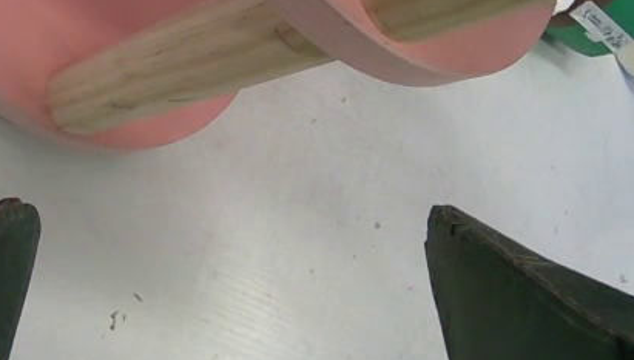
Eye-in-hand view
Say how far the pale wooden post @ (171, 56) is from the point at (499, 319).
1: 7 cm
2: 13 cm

2

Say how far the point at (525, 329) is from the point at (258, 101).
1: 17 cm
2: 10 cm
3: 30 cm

3

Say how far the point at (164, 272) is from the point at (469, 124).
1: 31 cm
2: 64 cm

1

